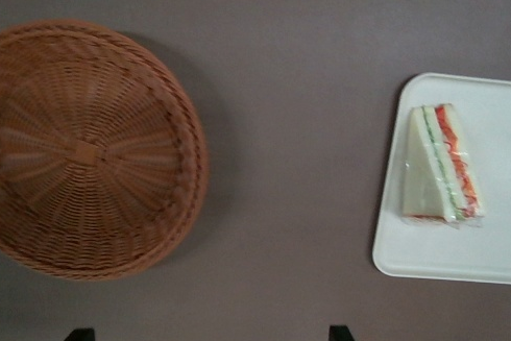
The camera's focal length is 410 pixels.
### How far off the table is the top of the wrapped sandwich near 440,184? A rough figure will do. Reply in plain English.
Its top is 10 cm up.

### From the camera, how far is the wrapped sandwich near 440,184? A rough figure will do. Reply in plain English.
Approximately 44 cm.

